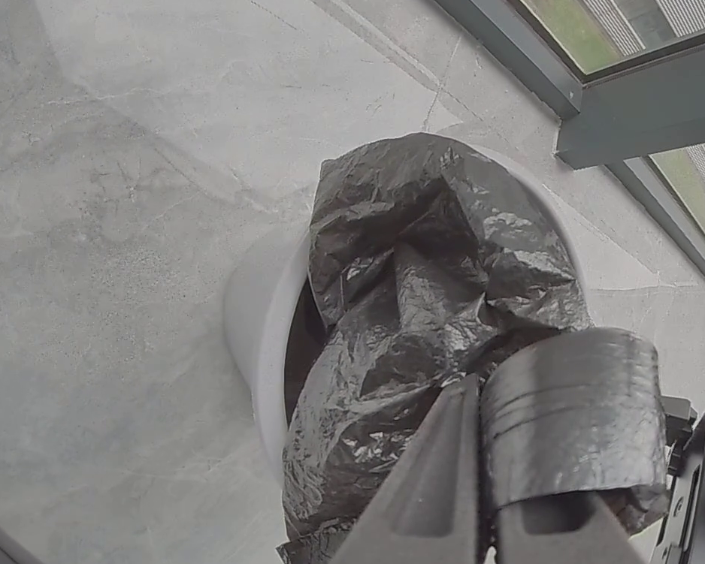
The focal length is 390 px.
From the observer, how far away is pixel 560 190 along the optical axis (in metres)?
0.605

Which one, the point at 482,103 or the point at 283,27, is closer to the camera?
the point at 283,27

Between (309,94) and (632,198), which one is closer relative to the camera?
(309,94)

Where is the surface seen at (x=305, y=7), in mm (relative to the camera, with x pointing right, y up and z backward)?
(-71, 293, -370)

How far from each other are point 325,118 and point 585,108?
44.2cm

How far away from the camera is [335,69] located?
39.7 cm

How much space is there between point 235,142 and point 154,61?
10.9 cm

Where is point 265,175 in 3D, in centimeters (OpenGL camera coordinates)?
(-8.8, 10.0, -38.2)

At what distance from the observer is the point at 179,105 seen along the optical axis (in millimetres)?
338

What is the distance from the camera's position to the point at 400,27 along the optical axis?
42.3 cm

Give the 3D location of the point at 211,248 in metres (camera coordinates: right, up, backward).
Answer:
(-0.131, 0.027, -0.369)

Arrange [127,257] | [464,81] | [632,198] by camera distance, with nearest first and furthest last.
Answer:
[127,257] → [464,81] → [632,198]

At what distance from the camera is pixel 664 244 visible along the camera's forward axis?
84.3cm

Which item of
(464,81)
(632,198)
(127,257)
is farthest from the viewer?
(632,198)

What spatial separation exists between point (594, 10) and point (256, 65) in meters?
0.560

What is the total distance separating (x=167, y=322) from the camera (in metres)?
0.357

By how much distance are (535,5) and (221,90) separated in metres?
0.487

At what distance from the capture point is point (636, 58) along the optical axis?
1.404 feet

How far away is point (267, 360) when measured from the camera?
0.151 meters

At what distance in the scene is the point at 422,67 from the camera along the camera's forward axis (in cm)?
44.4

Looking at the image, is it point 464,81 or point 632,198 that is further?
point 632,198

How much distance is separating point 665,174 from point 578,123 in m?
0.438

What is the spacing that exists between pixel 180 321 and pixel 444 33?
1.553 feet
